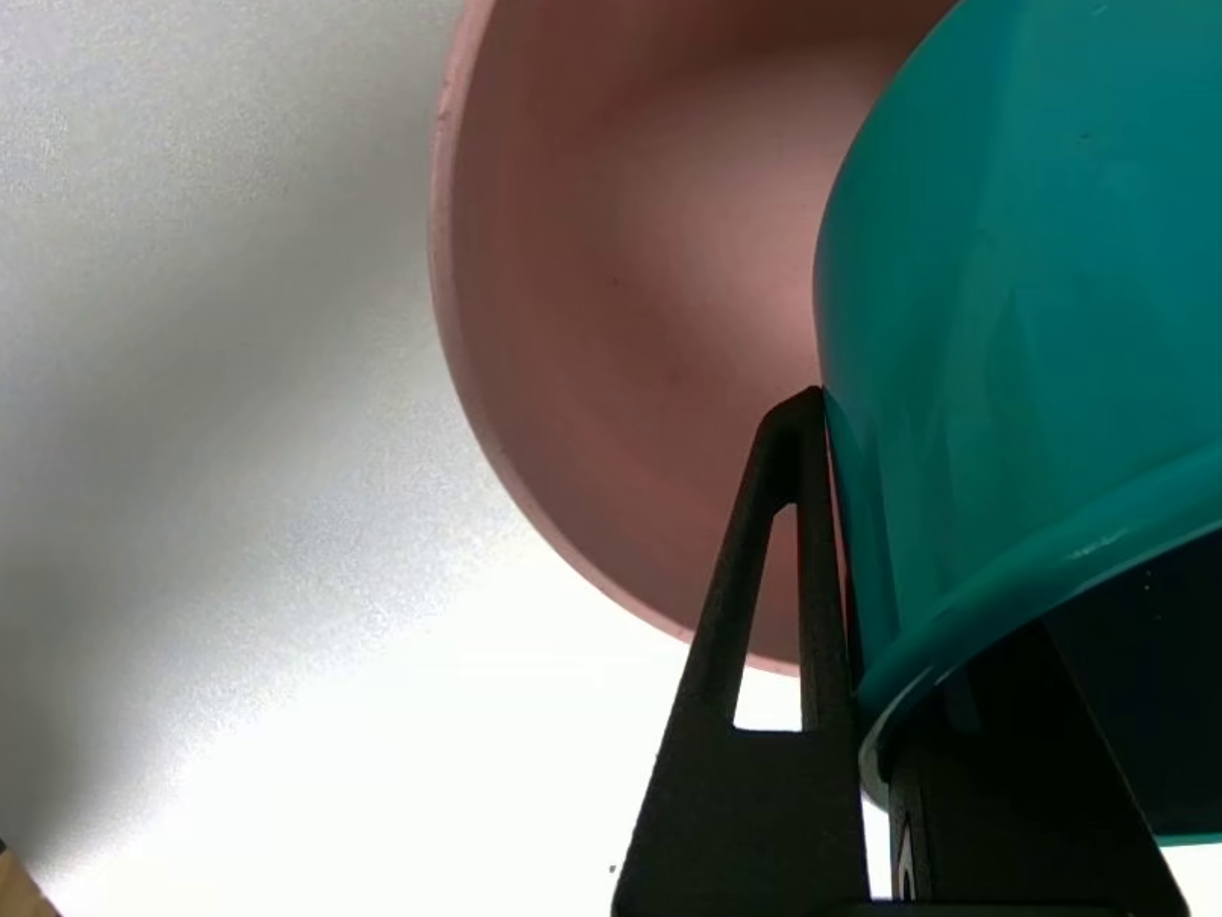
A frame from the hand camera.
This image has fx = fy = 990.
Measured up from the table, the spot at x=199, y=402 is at 0.000 metres.
